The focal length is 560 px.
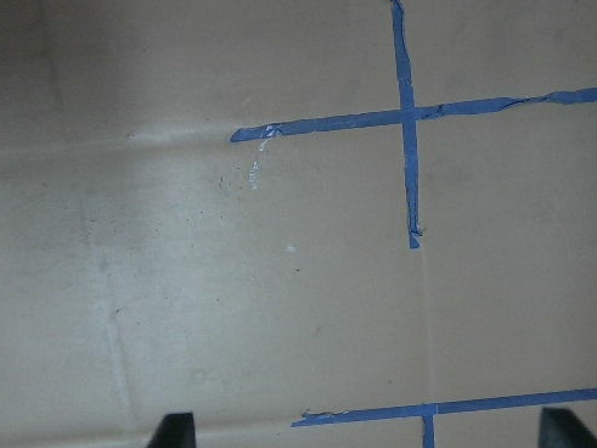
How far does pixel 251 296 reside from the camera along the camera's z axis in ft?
1.470

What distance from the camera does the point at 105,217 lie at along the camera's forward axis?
439 mm

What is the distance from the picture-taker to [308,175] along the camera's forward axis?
42.4 cm

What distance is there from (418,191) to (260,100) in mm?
136

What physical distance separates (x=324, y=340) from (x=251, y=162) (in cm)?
15.4

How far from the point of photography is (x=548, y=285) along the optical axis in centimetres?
43.4

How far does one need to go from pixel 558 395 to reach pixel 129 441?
14.17 inches

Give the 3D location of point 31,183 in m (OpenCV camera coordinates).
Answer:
(-0.202, -0.031, 0.436)

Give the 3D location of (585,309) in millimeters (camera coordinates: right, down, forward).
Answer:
(228, 68, 437)

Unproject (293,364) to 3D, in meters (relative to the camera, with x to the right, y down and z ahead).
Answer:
(-0.004, 0.114, 0.460)

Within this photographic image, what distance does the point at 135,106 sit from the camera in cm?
41.9

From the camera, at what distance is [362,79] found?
1.329 feet

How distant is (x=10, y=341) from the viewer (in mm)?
467

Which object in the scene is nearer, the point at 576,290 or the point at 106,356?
the point at 576,290

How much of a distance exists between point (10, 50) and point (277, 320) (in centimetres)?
28.1

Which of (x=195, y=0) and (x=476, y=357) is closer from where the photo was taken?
(x=195, y=0)

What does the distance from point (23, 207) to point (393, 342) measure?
1.005 feet

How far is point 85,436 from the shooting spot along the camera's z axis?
1.589 feet

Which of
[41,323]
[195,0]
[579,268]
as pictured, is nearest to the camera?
[195,0]

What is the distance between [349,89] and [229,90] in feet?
0.288

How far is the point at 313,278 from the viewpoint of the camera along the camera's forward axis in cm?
44.2

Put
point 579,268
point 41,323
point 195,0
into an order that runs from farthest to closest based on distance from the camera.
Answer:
point 41,323
point 579,268
point 195,0

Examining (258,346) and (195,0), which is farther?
(258,346)
